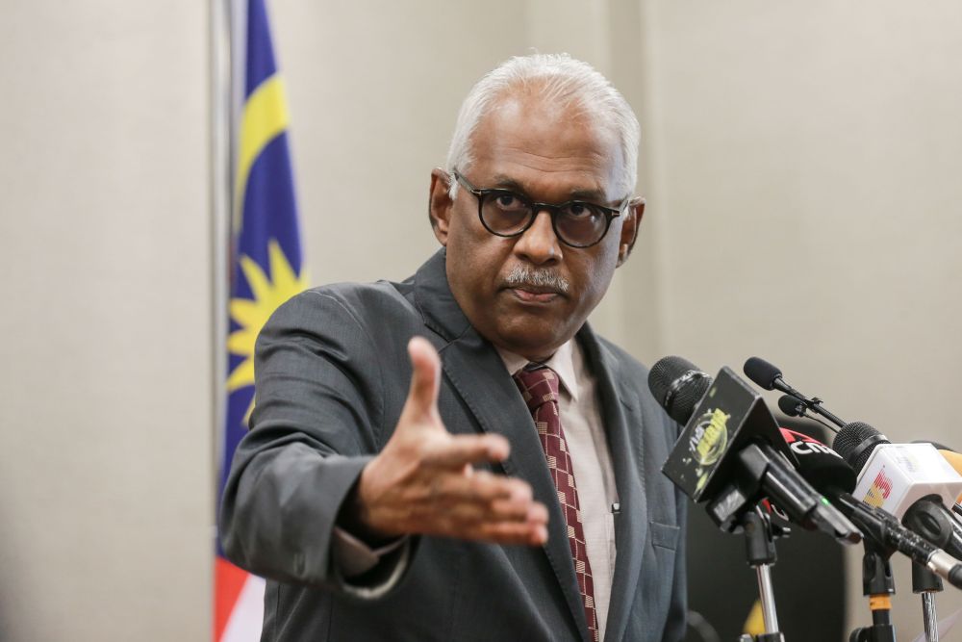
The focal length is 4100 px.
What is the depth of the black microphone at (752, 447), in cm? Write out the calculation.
Opposite edges: (655, 364), (861, 538)
Real size parallel to the image plane ≈ 18.7 cm
Apparent size = √((861 - 655)² + (538 - 364)²) = 270 px
Distance = focal length · real size / apparent size = 4100 · 18.7 / 270 = 284.0 cm
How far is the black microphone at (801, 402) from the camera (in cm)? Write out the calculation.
Opposite edges: (745, 360), (839, 430)
Real size parallel to the image plane ≈ 8.5 cm
Apparent size = √((839 - 745)² + (430 - 360)²) = 117 px
Distance = focal length · real size / apparent size = 4100 · 8.5 / 117 = 297.9 cm
